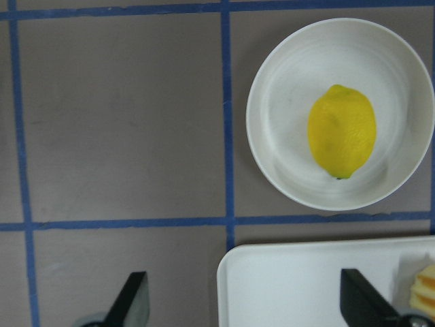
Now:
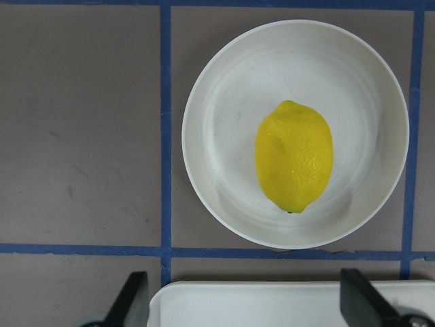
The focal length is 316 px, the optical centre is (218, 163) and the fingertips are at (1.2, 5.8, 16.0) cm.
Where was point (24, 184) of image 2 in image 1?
[109, 169]
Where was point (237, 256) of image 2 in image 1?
[291, 221]
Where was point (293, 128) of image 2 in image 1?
[345, 106]
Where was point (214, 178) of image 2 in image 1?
[271, 155]
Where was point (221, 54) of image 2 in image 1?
[278, 49]
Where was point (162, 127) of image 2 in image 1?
[224, 114]
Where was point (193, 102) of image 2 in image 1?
[255, 90]
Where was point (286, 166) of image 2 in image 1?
[340, 137]
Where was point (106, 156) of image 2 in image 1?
[178, 141]
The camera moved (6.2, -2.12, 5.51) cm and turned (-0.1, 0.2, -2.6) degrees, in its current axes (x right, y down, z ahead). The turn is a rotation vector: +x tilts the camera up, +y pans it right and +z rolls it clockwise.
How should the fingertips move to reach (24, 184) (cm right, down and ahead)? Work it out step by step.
In image 1: (109, 169)
Lens distortion: small
With the camera's turn undone = (109, 169) rotated by (0.1, -0.2, 2.6) degrees = (108, 163)
Shift in x = 108 − 24 = 84 px
Pixels from centre = 108 − 218 = -110 px
Depth = (focal length × move right − pixels from centre × move ahead) ÷ shift = (316 × 6.2 − (-110) × 5.51) ÷ 84 = (1959.2 − (-606.1)) ÷ 84 = 2565.3 ÷ 84 = 30.5 cm
Right of the camera = (x − centre x) × depth ÷ focal length = (24 − 218) × 30.5 ÷ 316 = -18.7 cm
Down from the camera = (y − centre y) × depth ÷ focal length = (184 − 163) × 30.5 ÷ 316 = 2.0 cm
From the fingertips = (right, down, depth) − fingertips = (-18.7, 2.0, 30.5) − (1.2, 5.8, 16.0) = (-19.9, -3.8, 14.5) cm
If I closed now, would that point be between the fingertips? no
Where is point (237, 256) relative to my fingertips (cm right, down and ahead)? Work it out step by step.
In image 1: (291, 221)
Lens distortion: small
With the camera's turn undone = (291, 221) rotated by (0.1, -0.2, 2.6) degrees = (287, 224)
Shift in x = 287 − 237 = 50 px
Pixels from centre = 287 − 218 = 69 px
Depth = (focal length × move right − pixels from centre × move ahead) ÷ shift = (316 × 6.2 − 69 × 5.51) ÷ 50 = (1959.2 − 380.19) ÷ 50 = 1579.01 ÷ 50 = 31.6 cm
Right of the camera = (x − centre x) × depth ÷ focal length = (237 − 218) × 31.6 ÷ 316 = 1.9 cm
Down from the camera = (y − centre y) × depth ÷ focal length = (256 − 163) × 31.6 ÷ 316 = 9.3 cm
From the fingertips = (right, down, depth) − fingertips = (1.9, 9.3, 31.6) − (1.2, 5.8, 16.0) = (0.7, 3.5, 15.6) cm
If I closed now, would that point be between the fingertips? no
